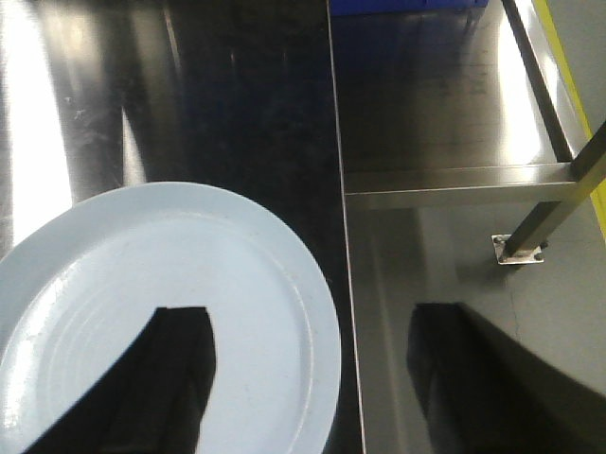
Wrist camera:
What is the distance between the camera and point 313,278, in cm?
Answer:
about 24.0 centimetres
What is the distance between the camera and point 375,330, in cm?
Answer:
about 102.8 centimetres
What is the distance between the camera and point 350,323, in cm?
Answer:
about 24.2 centimetres
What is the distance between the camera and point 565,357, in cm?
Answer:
about 96.4 centimetres
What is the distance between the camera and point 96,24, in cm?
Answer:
about 36.6 centimetres
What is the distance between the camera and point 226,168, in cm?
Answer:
about 29.3 centimetres
